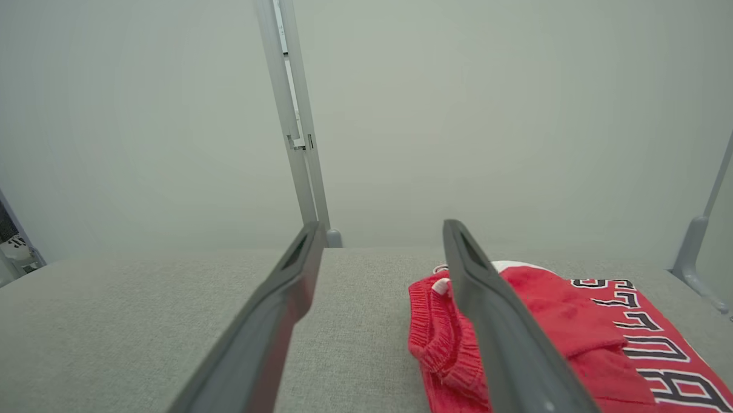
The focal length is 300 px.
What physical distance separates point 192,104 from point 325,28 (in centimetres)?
38.2

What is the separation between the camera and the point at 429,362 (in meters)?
0.207

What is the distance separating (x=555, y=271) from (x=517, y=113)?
0.414 metres

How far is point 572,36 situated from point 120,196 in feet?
4.029

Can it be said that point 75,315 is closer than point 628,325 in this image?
No

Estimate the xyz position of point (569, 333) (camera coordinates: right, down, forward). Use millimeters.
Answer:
(145, 90, 207)

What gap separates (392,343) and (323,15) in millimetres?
649

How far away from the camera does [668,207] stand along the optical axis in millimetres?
694

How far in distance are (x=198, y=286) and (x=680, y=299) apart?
1.979 feet

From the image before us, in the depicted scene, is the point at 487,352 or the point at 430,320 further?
the point at 430,320

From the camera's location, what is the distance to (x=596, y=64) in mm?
602

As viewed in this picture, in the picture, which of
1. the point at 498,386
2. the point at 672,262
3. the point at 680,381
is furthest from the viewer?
the point at 672,262

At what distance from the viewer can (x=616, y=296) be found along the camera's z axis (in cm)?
29.2

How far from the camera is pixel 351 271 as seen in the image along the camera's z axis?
41.9 cm

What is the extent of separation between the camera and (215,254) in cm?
51.1

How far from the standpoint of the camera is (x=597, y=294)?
298 mm

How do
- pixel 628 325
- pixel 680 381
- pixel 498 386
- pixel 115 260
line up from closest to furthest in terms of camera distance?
pixel 498 386 → pixel 680 381 → pixel 628 325 → pixel 115 260

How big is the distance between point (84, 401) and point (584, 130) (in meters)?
0.917

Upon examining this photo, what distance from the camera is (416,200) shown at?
0.769 meters

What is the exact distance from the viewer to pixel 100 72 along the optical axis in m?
0.735

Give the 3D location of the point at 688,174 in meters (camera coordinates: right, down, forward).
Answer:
(0.757, -0.076, 0.659)

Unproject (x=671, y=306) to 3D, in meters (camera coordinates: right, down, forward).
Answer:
(0.335, 0.110, 0.309)

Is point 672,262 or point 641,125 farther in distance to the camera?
point 672,262
